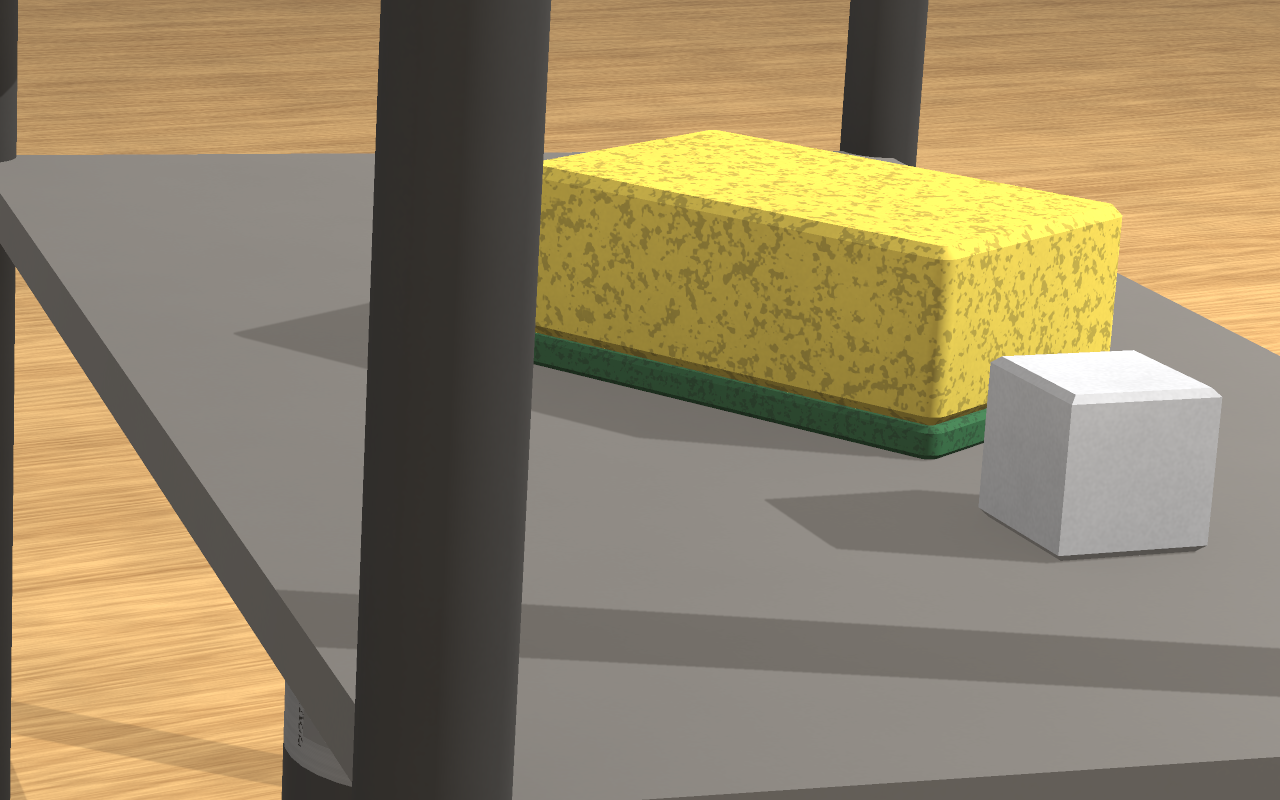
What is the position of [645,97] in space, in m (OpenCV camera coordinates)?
(0.003, -0.192, 2.189)

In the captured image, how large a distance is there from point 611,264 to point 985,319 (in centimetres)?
7.5

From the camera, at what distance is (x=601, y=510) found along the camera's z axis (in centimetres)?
57.1

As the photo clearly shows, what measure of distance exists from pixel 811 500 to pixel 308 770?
0.868 feet

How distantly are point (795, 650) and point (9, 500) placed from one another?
15.30 inches

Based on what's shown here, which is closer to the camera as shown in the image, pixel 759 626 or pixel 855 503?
pixel 759 626

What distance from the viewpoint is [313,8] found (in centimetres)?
247.8

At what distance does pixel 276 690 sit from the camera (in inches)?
42.57

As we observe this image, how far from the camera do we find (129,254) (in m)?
0.737

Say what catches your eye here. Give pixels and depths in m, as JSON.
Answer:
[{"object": "sponge", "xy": [813, 284], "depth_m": 0.619}]

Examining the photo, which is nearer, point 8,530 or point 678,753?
point 678,753

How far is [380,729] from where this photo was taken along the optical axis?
42.5 cm

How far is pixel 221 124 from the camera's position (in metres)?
2.016

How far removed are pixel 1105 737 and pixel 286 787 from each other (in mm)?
384

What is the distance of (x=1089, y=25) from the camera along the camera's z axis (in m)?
2.613

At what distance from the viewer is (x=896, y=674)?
49.8 cm

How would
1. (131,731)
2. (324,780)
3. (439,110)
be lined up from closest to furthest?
(439,110) → (324,780) → (131,731)

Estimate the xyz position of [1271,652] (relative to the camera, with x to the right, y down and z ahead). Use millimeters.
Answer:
(95, 38, 518)
